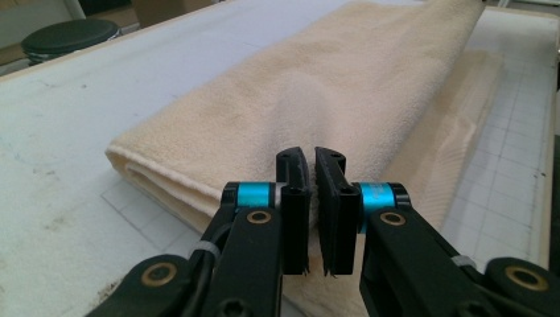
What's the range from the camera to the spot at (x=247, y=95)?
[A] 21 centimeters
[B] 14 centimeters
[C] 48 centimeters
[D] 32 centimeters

A

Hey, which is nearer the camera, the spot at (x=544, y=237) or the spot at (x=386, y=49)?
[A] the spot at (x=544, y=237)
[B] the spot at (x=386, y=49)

A

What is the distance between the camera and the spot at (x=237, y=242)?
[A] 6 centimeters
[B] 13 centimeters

A

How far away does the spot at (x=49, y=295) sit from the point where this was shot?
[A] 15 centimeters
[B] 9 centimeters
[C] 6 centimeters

A

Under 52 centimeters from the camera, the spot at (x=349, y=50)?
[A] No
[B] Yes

B

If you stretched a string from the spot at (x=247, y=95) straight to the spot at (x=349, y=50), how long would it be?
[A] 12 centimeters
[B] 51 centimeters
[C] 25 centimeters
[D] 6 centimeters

A

